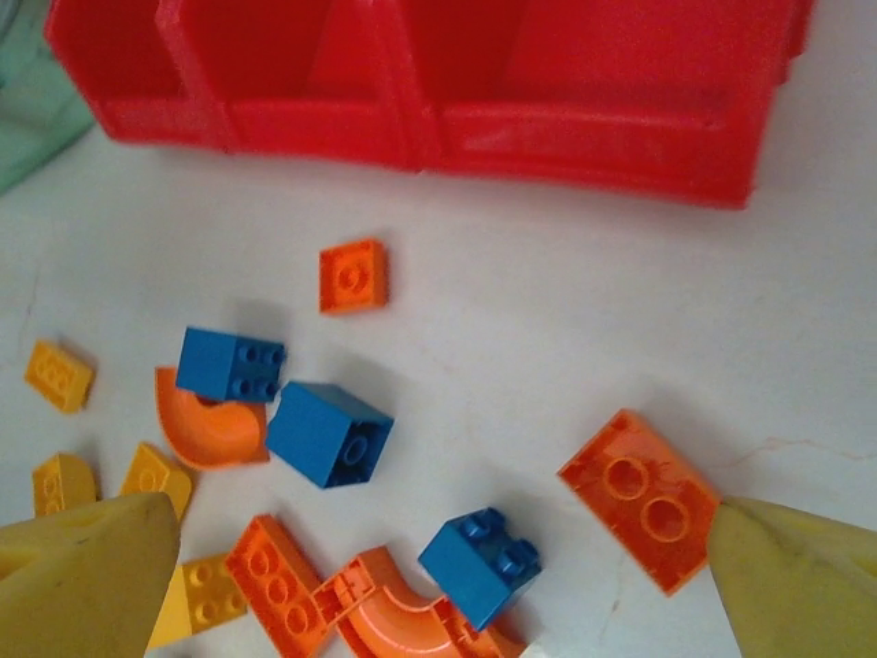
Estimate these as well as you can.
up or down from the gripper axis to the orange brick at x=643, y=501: down
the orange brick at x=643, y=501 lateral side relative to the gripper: right
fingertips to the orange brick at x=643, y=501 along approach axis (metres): 0.057
